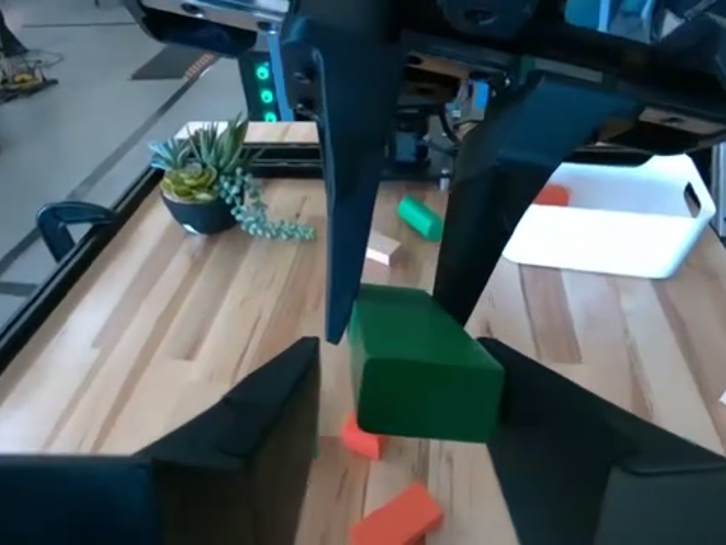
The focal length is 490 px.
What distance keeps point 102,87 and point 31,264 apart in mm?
2191

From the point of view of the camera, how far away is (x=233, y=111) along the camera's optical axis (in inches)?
126.89

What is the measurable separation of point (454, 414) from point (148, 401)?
0.413 metres

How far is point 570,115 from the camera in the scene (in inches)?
4.85

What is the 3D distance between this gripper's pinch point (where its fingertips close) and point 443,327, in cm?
1.2

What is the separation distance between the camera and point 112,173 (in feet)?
8.802

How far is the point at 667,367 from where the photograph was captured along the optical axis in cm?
43.0

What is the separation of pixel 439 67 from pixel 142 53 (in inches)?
195.00

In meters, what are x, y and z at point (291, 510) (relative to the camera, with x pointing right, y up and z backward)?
(-0.011, -0.037, -0.076)

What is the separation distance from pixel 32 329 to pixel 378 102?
1.732 feet

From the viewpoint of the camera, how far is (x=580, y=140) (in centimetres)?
12.7

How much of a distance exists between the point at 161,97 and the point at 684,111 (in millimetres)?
3869

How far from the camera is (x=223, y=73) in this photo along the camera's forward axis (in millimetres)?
3799

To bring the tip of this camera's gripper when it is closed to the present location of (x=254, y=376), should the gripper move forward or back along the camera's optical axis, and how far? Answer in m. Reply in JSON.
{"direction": "back", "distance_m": 0.026}

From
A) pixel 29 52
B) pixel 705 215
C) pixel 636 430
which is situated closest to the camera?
pixel 636 430

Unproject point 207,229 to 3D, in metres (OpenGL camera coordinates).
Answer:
(-0.193, 0.054, -0.609)

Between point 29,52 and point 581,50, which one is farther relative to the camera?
point 29,52

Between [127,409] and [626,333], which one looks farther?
[626,333]

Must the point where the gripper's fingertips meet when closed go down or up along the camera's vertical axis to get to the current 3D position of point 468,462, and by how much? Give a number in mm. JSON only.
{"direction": "down", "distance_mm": 126}

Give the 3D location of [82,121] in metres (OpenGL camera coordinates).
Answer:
(-1.870, 1.002, -3.234)

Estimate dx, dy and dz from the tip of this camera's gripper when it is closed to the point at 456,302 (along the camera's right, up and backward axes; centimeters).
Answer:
(1.6, 1.2, -2.7)

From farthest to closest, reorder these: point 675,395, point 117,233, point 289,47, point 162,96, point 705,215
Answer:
point 162,96 > point 117,233 > point 705,215 > point 675,395 > point 289,47

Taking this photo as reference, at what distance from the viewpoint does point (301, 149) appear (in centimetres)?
74.6

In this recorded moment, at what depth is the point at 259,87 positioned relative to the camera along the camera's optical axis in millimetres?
2596

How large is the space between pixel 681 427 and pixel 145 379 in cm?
46.0

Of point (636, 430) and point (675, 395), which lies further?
point (675, 395)

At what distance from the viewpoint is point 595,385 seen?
421 millimetres
